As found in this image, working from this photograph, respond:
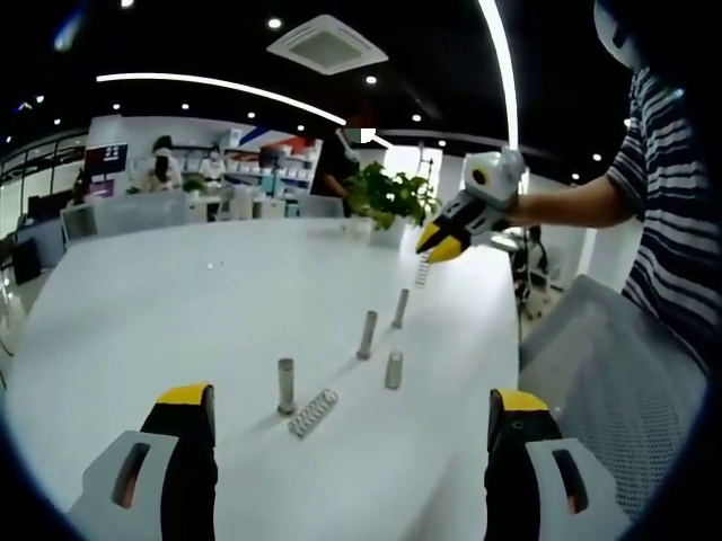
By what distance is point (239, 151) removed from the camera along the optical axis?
3782 millimetres

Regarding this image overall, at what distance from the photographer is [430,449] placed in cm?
15.5

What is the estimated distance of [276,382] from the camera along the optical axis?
0.677 feet

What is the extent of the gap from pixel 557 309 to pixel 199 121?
516.7 centimetres

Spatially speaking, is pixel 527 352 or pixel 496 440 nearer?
pixel 496 440

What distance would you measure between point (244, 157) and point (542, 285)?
569.1 centimetres

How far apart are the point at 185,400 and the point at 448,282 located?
0.621m

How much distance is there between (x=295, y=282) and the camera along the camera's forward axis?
17.68 inches

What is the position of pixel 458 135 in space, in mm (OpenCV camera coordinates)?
(1955, -2755, 3697)

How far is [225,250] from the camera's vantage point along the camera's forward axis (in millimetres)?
576

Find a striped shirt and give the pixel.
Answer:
(660,192)

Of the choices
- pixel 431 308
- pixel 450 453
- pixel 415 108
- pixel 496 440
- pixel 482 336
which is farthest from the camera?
pixel 415 108

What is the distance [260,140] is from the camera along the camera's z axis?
397.9 cm

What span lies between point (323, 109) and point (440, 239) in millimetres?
4853

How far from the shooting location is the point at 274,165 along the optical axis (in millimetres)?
3513

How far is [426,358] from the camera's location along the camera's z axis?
0.920 ft

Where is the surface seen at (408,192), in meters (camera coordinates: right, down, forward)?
(0.196, -0.328, 0.847)

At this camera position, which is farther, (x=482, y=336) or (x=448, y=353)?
(x=482, y=336)
